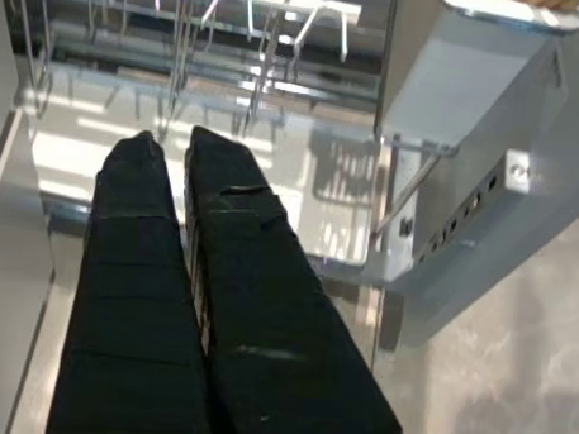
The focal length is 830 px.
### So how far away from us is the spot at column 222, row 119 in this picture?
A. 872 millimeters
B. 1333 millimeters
A

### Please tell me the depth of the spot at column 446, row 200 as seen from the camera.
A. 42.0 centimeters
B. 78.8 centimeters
B

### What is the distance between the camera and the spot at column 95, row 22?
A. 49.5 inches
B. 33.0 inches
B

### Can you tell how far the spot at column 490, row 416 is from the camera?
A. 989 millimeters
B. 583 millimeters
A

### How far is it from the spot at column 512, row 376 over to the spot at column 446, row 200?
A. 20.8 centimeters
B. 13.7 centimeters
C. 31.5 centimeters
C

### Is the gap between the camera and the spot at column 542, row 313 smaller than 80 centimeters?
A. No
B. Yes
A

